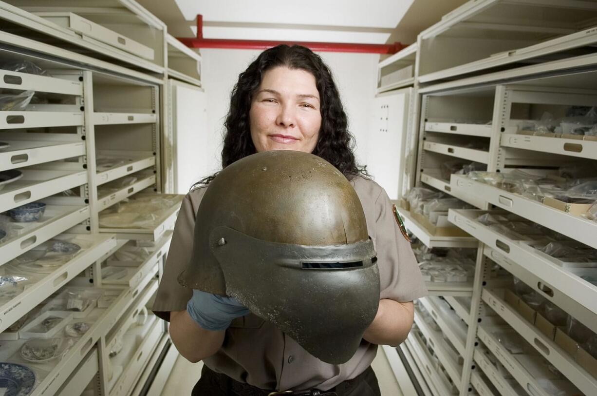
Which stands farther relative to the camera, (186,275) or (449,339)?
(449,339)

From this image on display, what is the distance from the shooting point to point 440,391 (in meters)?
2.23

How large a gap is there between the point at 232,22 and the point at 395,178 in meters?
2.16

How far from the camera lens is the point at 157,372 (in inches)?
98.8

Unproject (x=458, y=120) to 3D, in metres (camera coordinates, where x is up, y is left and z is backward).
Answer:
(0.51, -1.06, -2.67)

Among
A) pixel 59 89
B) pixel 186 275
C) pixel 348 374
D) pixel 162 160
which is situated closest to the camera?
pixel 186 275

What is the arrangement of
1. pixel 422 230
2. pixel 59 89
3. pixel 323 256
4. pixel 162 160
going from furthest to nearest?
pixel 162 160 > pixel 422 230 > pixel 59 89 > pixel 323 256

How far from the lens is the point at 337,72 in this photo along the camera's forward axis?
4.23m

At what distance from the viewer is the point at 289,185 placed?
66 cm

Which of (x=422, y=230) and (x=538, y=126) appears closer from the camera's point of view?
(x=538, y=126)

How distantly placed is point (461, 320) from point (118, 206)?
215cm

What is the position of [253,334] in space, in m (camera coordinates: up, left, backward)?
(-0.35, 0.12, -1.04)

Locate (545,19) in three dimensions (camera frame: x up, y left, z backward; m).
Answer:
(0.95, -1.32, -2.16)

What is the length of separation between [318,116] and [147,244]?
1859 millimetres

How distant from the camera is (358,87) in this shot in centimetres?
429

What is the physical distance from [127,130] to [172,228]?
76 centimetres

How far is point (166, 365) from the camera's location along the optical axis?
2.57m

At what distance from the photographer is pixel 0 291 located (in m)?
1.24

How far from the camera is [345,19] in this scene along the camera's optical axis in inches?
143

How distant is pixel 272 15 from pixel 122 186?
2.05 meters

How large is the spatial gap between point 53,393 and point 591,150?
6.16 feet

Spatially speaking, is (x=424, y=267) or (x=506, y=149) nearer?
(x=506, y=149)

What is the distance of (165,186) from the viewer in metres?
2.96
